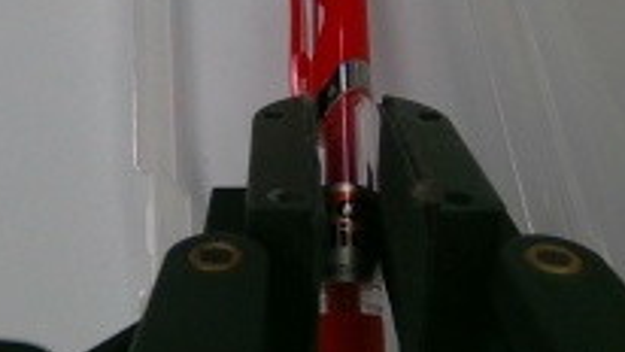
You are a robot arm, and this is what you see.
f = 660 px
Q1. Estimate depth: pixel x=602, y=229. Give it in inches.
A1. 5.1in

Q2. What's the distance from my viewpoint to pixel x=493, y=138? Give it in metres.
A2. 0.135m

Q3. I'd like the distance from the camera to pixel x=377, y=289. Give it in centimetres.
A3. 8.7cm

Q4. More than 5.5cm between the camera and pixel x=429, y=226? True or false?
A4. True

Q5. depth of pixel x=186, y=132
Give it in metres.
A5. 0.140m

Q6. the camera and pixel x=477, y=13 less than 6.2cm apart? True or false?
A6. False

